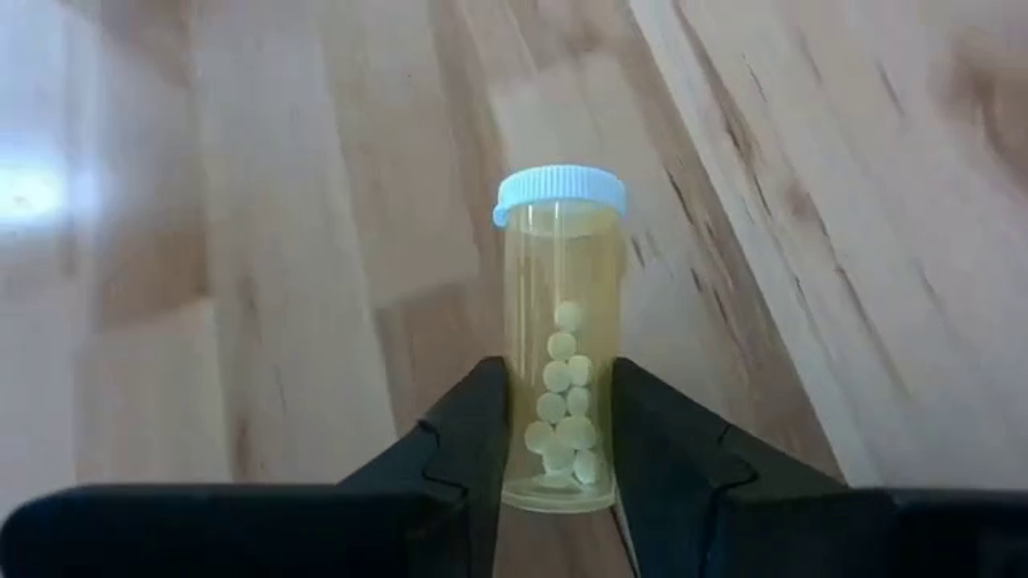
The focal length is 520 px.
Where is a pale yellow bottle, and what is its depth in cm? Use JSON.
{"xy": [558, 214], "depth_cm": 10.2}
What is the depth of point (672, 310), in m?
0.12
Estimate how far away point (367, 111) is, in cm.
15.1
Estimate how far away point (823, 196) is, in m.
0.12
